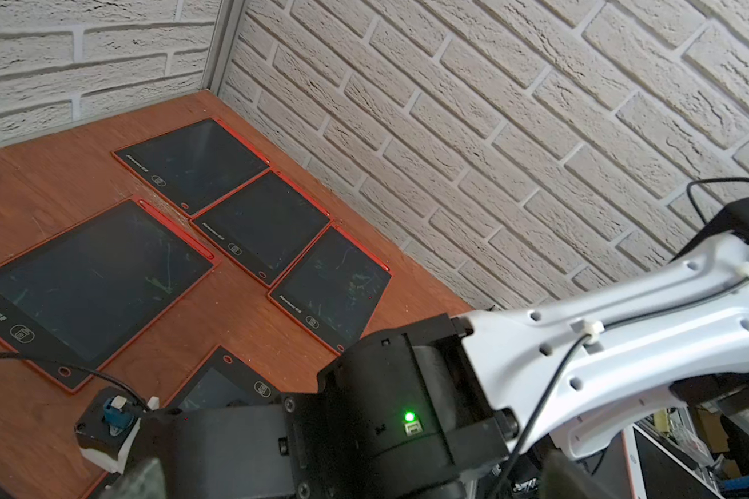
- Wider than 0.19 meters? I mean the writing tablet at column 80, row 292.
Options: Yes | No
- No
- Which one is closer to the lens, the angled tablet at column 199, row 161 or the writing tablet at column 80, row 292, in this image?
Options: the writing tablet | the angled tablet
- the writing tablet
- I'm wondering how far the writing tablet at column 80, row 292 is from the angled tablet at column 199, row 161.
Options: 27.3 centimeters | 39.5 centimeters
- 27.3 centimeters
